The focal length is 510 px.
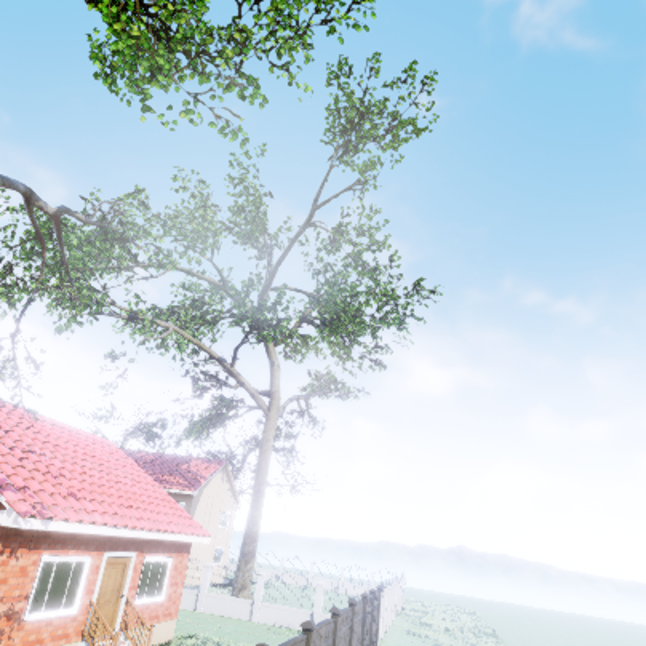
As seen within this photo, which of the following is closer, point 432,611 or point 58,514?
point 58,514

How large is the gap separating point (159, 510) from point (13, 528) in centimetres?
695

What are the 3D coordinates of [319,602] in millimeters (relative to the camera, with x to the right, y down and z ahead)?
(-284, 13917, 25134)

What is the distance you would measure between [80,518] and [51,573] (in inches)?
63.0

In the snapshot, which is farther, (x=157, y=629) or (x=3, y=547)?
(x=157, y=629)

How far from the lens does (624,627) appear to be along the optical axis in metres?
63.2

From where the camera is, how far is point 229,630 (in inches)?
871

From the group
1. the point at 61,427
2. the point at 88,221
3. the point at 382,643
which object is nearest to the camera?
the point at 88,221

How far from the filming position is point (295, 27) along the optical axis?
14883mm

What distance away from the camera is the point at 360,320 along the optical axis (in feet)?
126

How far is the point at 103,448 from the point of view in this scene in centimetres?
2003

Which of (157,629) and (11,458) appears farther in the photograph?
(157,629)

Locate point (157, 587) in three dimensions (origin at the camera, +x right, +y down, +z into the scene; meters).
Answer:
(-5.77, 9.18, 17.19)

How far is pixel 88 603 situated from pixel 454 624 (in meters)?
32.0

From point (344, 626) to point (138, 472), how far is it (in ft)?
34.4

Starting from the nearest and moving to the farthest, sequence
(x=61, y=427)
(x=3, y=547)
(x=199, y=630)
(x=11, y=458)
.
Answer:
(x=3, y=547)
(x=11, y=458)
(x=61, y=427)
(x=199, y=630)

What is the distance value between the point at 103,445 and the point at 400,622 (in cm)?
2502

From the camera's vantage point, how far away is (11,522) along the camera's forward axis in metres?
10.4

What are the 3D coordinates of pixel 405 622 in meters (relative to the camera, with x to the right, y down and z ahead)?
(5.52, 20.63, 34.96)

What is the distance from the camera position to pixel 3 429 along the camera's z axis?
14.1 m

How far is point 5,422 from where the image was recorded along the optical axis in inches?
567

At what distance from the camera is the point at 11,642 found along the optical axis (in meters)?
11.0

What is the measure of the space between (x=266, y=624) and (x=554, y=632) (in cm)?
3258
